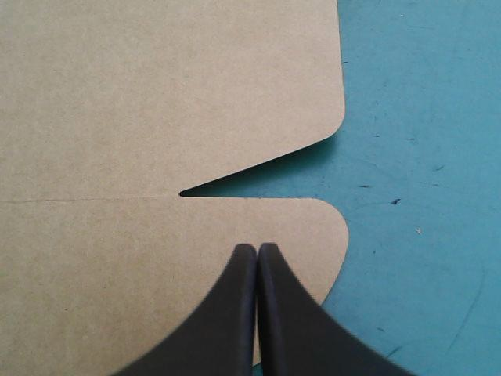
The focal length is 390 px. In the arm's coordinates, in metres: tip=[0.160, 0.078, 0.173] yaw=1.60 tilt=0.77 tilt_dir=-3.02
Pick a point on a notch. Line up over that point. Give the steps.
Notch: pixel (235, 188)
Where the gripper would land: (266, 298)
Gap right in the image ~ -0.018 m
Gap up in the image ~ 0.063 m
Image right, in the arm's axes = (cos(yaw), sin(yaw)) = (cos(1.60), sin(1.60)) = (-0.029, 1.000)
Image up, in the arm's axes = (-sin(yaw), cos(yaw)) = (-1.000, -0.029)
Move = gap right * image right + gap up * image up = -0.018 * (-0.029, 1.000) + 0.063 * (-1.000, -0.029) = (-0.062, -0.020) m
Target = tip + move = (0.160, 0.078) + (-0.062, -0.020) = (0.098, 0.058) m
Length of the move = sqrt((-0.062)**2 + (-0.020)**2) = 0.065 m
Lined up before moving (within 0.02 m)? 0.065 >= 0.02, so no
